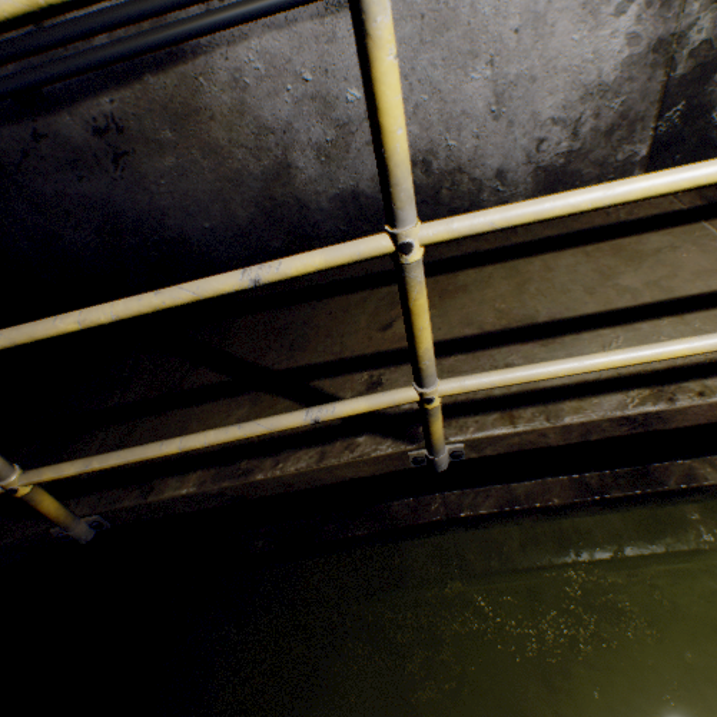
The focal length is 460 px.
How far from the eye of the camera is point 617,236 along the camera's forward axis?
2.00 metres

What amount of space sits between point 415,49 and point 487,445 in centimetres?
161

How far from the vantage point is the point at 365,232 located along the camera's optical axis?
2.44m

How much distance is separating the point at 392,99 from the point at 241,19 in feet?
4.42

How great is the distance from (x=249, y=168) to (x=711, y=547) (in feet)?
8.34

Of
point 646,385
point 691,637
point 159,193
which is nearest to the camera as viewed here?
point 646,385

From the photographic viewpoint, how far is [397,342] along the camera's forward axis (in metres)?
1.80

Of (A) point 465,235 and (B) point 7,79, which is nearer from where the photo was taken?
(A) point 465,235

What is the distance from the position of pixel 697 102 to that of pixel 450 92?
1113 millimetres

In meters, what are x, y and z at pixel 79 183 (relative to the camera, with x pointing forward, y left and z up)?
(2.09, 1.29, 0.81)

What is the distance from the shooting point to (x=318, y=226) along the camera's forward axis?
2.39m

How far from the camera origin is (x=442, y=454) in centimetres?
141

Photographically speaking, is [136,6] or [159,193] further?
[159,193]

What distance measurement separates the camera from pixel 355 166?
2207mm

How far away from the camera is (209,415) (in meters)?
1.71

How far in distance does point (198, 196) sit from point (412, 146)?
1053 mm

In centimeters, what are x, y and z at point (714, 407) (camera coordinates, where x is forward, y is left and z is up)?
(137, -103, -14)

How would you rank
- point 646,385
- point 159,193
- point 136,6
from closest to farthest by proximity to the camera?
point 646,385, point 136,6, point 159,193

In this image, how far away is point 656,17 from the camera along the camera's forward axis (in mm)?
1890

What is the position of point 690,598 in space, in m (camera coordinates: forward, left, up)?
(1.85, -1.31, -0.95)

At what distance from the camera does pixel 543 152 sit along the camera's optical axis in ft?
7.29

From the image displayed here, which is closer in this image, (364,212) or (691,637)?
(691,637)

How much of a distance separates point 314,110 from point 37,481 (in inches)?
70.0
